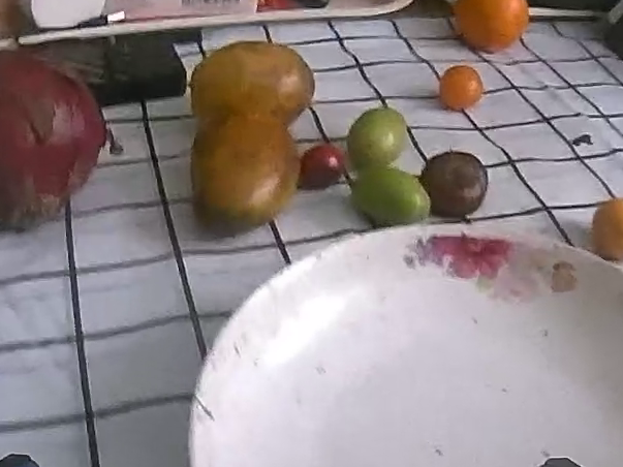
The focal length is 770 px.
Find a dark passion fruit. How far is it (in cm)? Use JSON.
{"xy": [454, 185], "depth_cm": 36.0}
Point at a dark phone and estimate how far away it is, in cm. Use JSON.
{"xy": [136, 68], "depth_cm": 43.3}
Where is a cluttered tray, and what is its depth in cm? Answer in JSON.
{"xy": [131, 14], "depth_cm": 49.6}
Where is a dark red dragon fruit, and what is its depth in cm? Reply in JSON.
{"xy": [20, 141], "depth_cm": 30.3}
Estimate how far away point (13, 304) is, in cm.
30.7
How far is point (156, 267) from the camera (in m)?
0.329
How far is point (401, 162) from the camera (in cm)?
39.7
